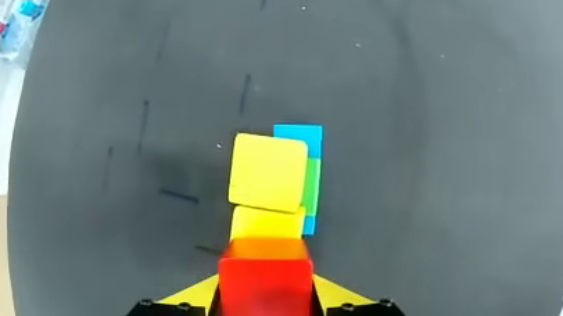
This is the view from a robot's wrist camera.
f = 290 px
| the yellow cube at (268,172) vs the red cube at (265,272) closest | the red cube |
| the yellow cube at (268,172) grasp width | 3.2 cm |
